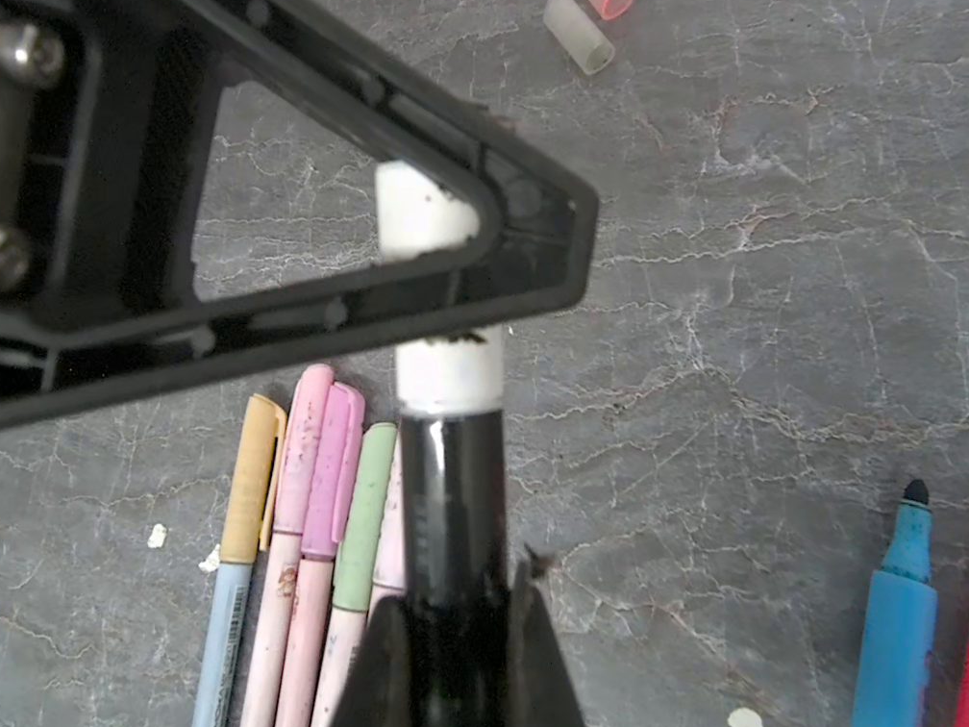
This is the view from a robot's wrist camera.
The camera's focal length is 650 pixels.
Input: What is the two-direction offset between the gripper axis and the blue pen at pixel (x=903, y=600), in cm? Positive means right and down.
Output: (+12, +6)
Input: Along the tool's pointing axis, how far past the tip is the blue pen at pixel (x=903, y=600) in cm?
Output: 5
